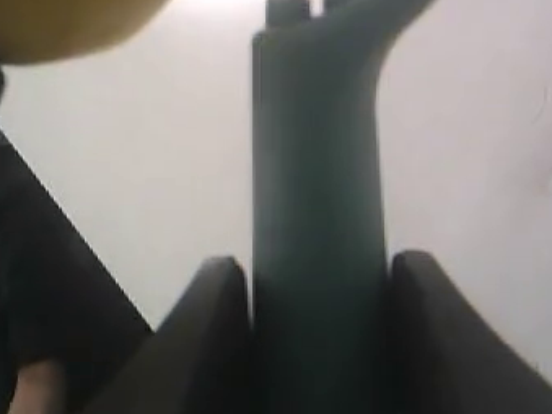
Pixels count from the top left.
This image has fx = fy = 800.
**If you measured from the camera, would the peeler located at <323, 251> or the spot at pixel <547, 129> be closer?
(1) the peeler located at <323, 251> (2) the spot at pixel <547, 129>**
1

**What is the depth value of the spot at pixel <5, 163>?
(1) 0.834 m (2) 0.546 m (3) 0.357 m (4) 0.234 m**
1

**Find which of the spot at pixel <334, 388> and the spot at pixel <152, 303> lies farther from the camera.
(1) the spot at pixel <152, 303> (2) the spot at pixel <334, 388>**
1

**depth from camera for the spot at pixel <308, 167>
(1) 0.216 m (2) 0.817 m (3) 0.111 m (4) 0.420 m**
3

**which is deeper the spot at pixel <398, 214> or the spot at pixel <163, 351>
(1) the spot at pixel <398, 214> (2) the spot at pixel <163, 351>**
1

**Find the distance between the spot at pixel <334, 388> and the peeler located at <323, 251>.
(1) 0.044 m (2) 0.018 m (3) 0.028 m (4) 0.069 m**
2

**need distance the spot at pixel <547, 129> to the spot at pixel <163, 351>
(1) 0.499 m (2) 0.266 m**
2

